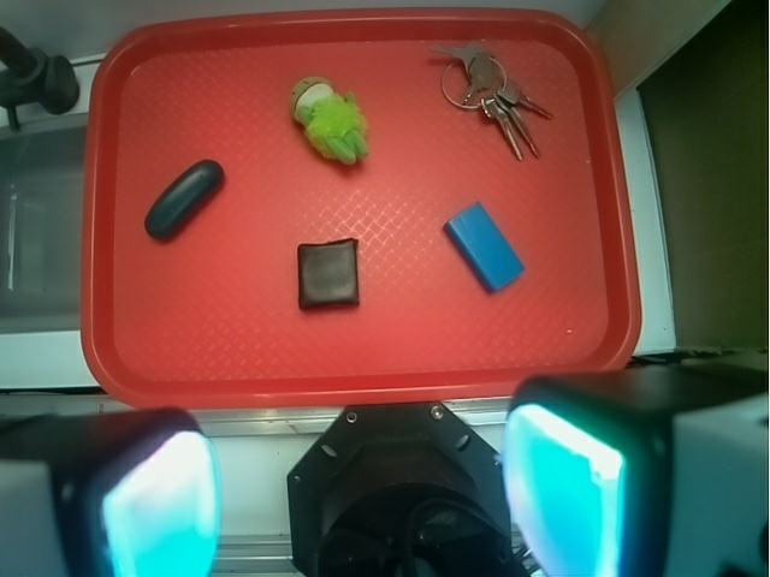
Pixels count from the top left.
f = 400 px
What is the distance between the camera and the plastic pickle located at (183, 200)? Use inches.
10.9 inches.
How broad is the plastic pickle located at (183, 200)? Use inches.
1.0 inches.
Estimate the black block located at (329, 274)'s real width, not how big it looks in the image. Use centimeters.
4.1 centimeters.
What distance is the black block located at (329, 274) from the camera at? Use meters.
0.277 meters.
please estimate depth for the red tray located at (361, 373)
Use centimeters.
28.5 centimeters.
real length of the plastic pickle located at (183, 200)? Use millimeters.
70 millimeters.
